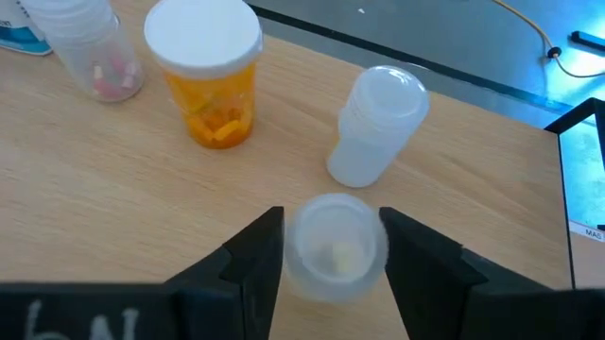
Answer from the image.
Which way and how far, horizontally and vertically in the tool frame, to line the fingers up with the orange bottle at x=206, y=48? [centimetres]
4.7 left / 5.7 up
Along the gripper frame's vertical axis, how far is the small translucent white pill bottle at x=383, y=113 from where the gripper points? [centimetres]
3.2 up
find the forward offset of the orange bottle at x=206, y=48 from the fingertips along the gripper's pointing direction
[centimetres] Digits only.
3.0
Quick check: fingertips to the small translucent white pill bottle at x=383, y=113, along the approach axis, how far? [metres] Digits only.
0.030
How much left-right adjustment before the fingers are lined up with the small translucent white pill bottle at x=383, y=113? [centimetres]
2.3 right
